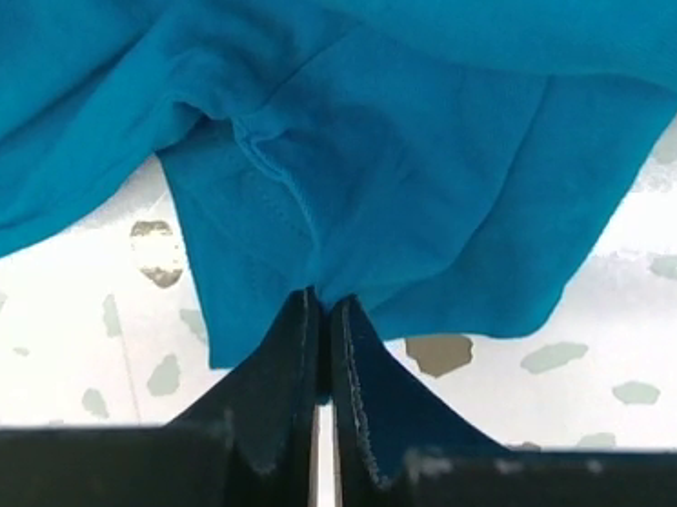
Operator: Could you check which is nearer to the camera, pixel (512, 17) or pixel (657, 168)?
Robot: pixel (512, 17)
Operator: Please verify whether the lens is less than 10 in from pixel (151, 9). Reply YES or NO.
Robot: YES
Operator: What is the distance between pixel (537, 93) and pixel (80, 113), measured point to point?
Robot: 4 in
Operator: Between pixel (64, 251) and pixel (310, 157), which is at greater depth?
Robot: pixel (64, 251)
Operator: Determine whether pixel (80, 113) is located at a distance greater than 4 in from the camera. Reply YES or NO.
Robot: YES
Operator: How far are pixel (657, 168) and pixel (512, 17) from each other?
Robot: 2 in
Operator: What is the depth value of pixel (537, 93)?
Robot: 6 in
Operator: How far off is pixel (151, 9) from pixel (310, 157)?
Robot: 2 in
